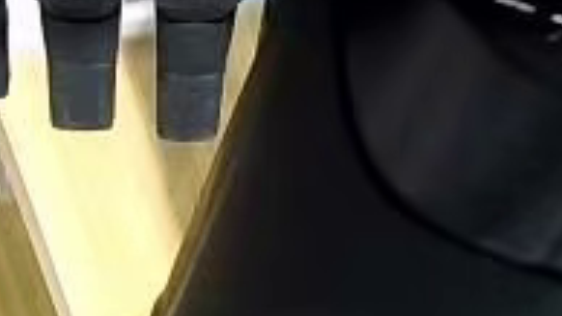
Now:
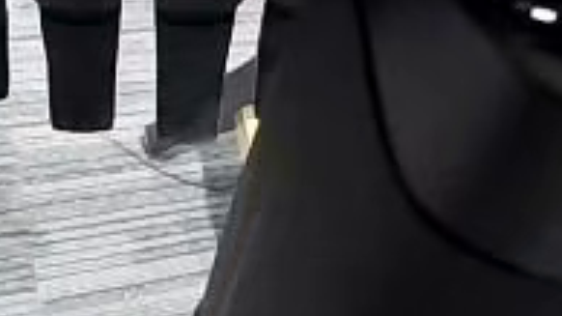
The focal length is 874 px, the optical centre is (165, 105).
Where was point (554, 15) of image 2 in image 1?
on the gripper
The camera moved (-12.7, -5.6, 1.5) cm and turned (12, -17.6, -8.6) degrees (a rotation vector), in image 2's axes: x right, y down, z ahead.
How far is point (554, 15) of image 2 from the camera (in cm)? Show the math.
Match in image 1: it moves with the camera, so can't triangulate
Depth by eye ≈ 5.0 cm
